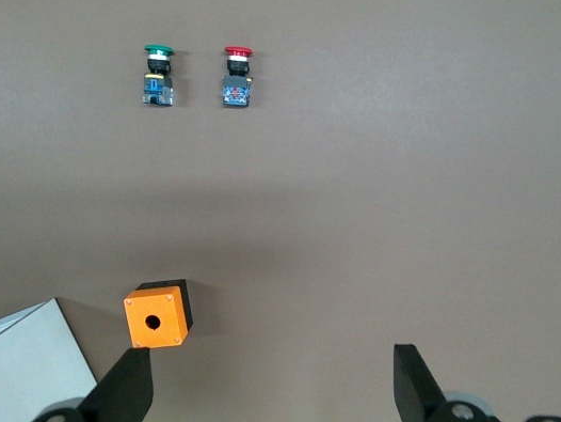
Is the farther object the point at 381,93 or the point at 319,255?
the point at 319,255

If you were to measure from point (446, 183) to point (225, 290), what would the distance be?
37.2 cm

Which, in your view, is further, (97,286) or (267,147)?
(97,286)

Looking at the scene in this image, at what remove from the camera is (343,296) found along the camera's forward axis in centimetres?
64.1

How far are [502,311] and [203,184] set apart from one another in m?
0.503

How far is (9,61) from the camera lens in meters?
0.605

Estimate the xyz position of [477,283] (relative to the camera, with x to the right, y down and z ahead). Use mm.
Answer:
(304, 112, 623)

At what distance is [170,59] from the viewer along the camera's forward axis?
58.9 cm

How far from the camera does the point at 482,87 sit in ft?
1.861

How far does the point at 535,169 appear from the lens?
58.4 cm

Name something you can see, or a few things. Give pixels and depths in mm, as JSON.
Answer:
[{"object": "red-capped button", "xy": [237, 75], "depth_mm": 569}, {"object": "green-capped button", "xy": [157, 73], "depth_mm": 570}]

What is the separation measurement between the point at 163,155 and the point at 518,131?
1.705ft

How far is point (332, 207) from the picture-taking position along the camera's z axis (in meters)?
0.615

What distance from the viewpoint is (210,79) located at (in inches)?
23.28

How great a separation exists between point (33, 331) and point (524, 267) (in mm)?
725

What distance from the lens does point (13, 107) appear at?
617 millimetres

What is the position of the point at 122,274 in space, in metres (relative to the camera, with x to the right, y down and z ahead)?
(-0.247, 0.098, 0.657)

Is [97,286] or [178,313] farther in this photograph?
[97,286]
